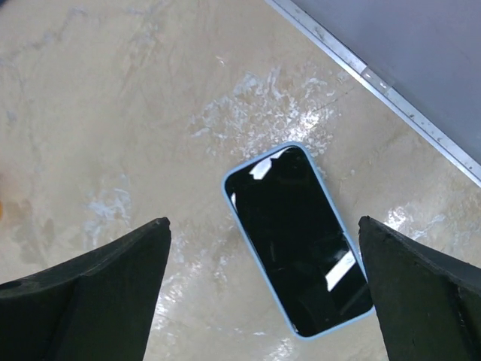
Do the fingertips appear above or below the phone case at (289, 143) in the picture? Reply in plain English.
In the picture, the fingertips are below the phone case at (289, 143).
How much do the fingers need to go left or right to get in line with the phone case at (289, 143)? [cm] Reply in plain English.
The TCP must translate sideways to align with the phone case at (289, 143), by 2.1 centimeters right.
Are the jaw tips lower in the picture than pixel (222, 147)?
Yes.
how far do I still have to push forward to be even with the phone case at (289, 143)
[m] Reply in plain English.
The approach-axis offset between the TCP and the phone case at (289, 143) is 0.116 meters.
